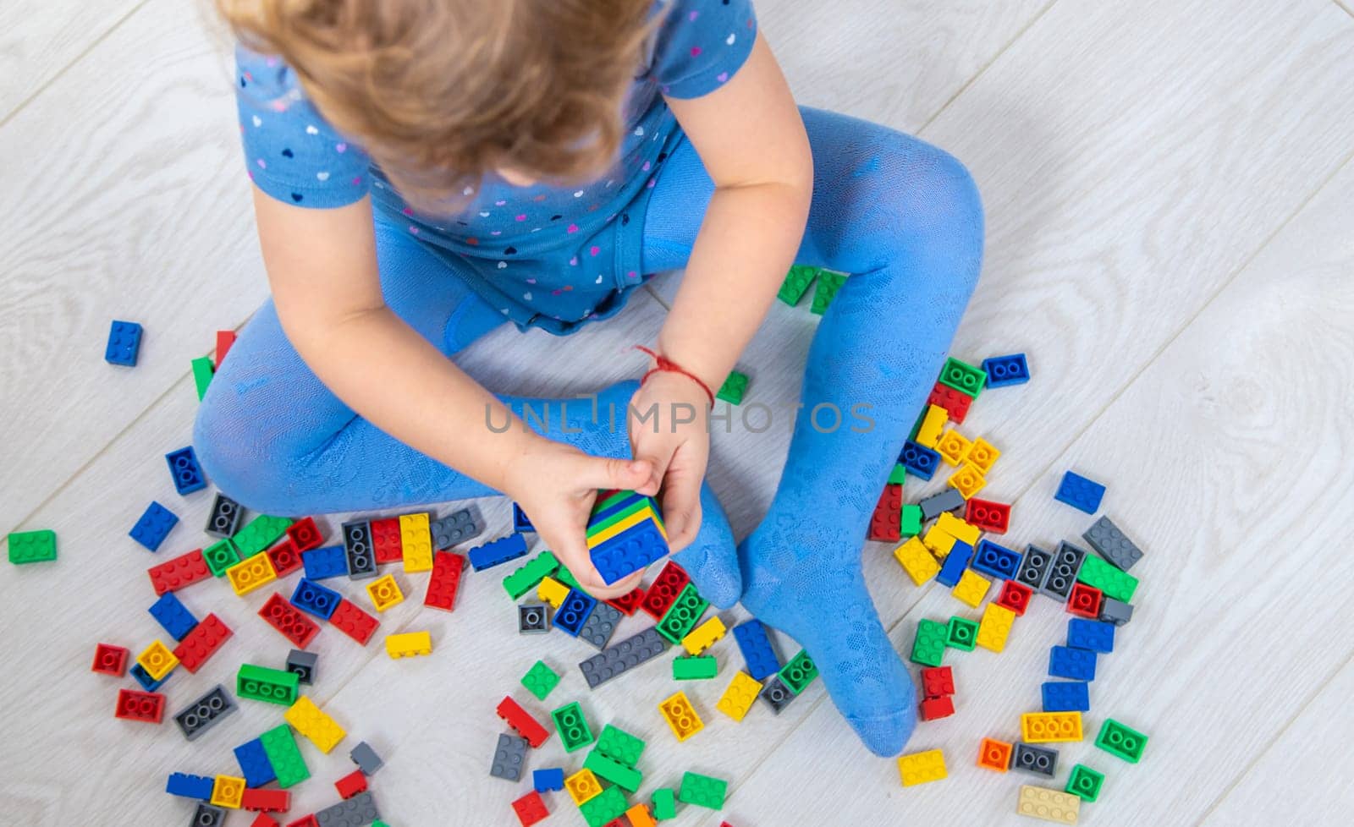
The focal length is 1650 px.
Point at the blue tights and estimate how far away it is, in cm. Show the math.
Location: (823, 471)
Edges: (195, 444), (938, 369)
Size in pixels = √((938 − 195)² + (444 − 369)²) = 747 px
Physical size ≈ 38.4 cm
Distance from the camera = focal length × physical size ÷ size in pixels = 1650 × 38.4 ÷ 747 = 84.8 cm
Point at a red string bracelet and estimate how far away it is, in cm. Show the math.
Location: (672, 369)
Edges: (634, 347), (714, 394)
Size in pixels = √((714 − 634)² + (394 − 347)²) = 93 px
Physical size ≈ 4.3 cm
Distance from the camera = focal length × physical size ÷ size in pixels = 1650 × 4.3 ÷ 93 = 76.3 cm
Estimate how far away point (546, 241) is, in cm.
79.9
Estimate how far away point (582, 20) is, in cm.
57.6
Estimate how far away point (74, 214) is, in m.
0.958
